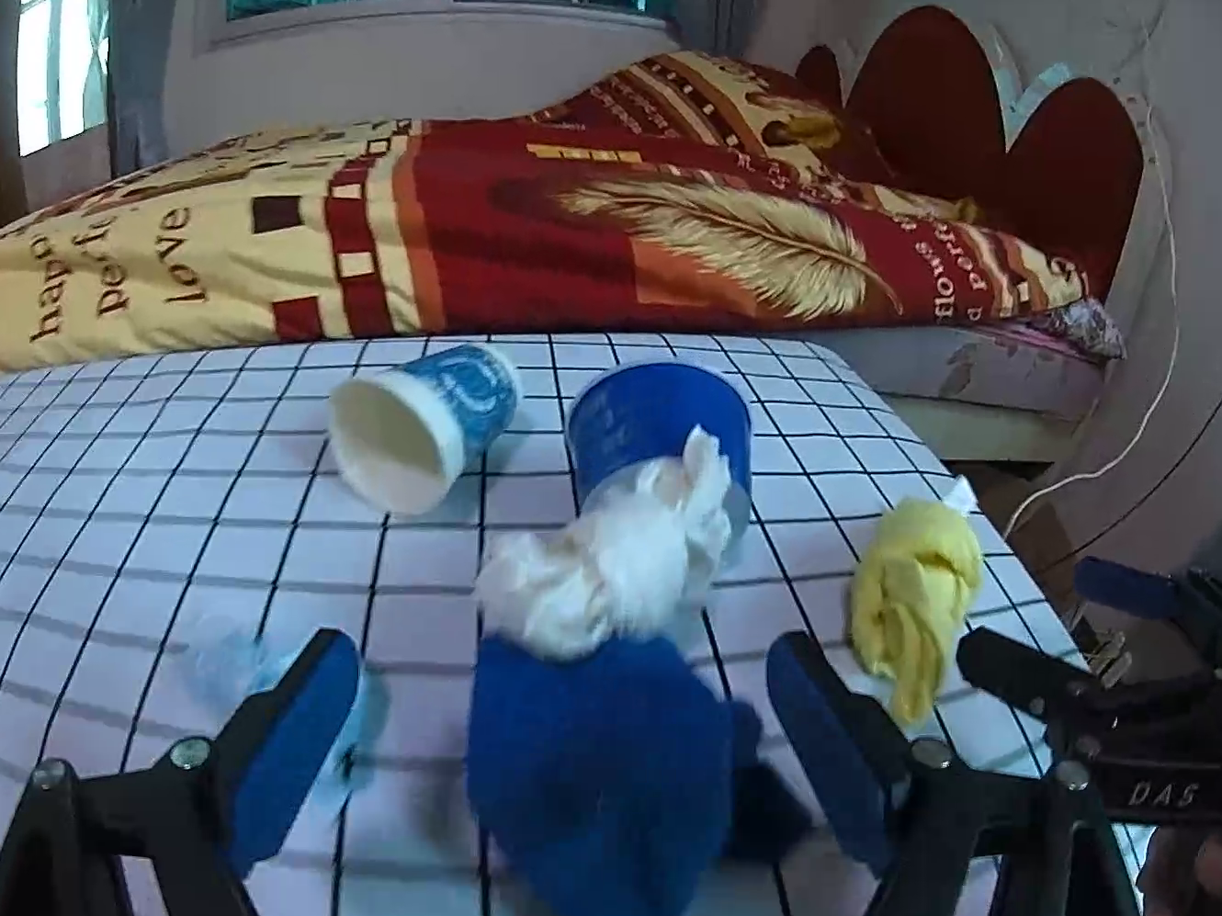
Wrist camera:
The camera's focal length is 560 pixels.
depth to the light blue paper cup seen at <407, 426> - 23 centimeters.
